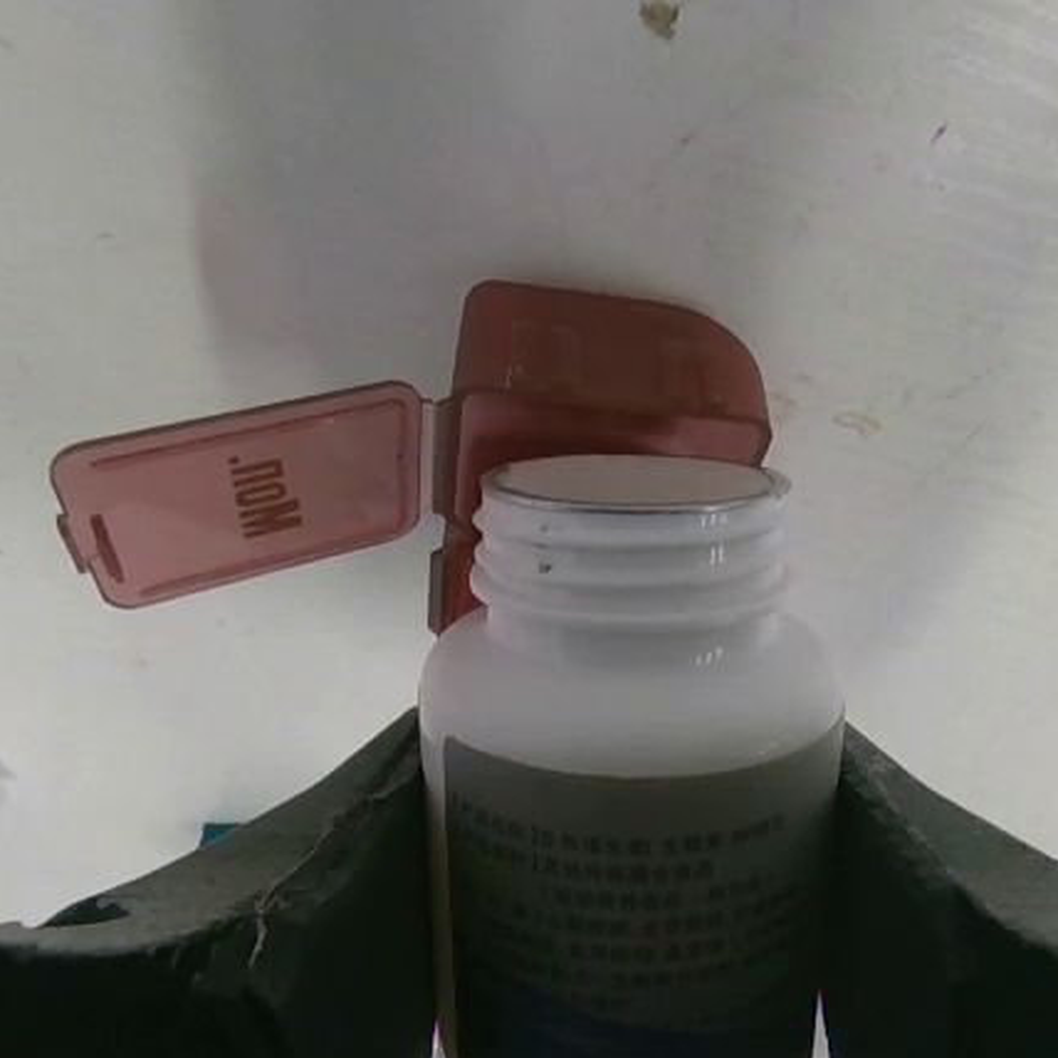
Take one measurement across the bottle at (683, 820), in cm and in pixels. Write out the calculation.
Physical size ≈ 4.5 cm
Edges: (431, 820), (829, 820)
Size in pixels = 829 - 431 = 398 px
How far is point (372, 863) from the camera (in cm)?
9.6
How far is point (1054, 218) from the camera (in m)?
0.11
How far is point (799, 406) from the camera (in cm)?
13.7
